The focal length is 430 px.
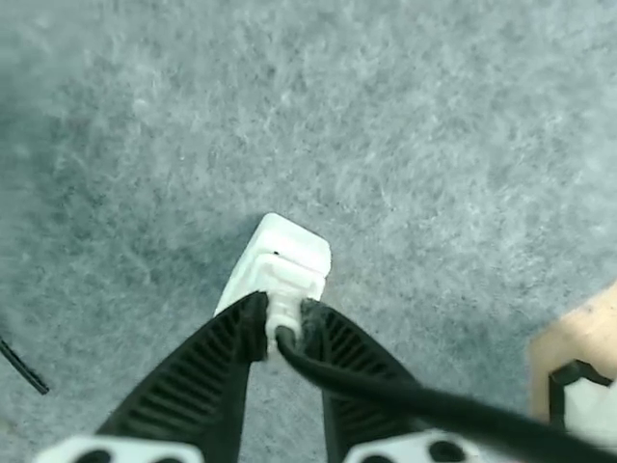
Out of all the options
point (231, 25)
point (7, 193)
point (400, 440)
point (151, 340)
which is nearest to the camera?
point (400, 440)

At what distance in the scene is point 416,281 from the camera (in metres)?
0.175

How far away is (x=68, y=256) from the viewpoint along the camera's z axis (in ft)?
0.594

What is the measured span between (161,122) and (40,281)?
0.300 ft

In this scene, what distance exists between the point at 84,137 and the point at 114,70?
28mm

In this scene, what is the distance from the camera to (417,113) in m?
0.152

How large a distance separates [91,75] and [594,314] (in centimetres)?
20.9

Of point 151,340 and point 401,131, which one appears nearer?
point 401,131

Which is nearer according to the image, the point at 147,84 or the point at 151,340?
the point at 147,84

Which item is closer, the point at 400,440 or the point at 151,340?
the point at 400,440

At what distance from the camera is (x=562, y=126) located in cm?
15.0

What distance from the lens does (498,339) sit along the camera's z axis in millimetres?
182

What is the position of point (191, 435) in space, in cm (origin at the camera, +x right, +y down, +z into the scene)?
(-2.3, 3.7, 7.9)

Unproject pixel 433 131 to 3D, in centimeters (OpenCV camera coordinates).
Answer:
(4.0, -3.5, 15.4)

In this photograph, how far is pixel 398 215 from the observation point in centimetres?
16.6

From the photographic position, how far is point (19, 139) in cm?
16.4

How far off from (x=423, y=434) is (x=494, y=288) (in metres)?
0.112

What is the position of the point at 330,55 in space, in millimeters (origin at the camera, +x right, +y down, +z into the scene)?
(4, -59, 147)

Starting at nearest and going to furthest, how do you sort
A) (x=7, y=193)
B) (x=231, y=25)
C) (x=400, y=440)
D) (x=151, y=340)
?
(x=400, y=440)
(x=231, y=25)
(x=7, y=193)
(x=151, y=340)

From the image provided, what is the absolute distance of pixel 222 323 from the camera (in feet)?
0.357

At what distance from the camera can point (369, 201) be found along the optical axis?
16.4 cm

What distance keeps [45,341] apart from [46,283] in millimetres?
31

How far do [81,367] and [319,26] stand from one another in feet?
0.594
